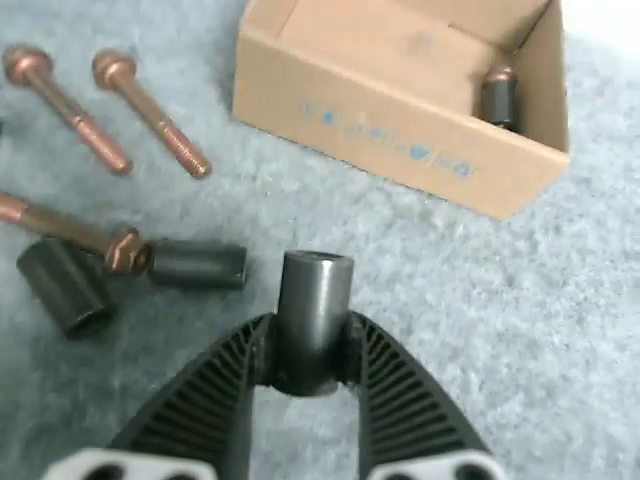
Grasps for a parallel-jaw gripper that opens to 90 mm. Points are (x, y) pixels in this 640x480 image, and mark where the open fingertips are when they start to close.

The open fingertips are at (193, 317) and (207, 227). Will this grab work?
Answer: Yes

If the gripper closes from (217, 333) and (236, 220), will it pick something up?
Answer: Yes

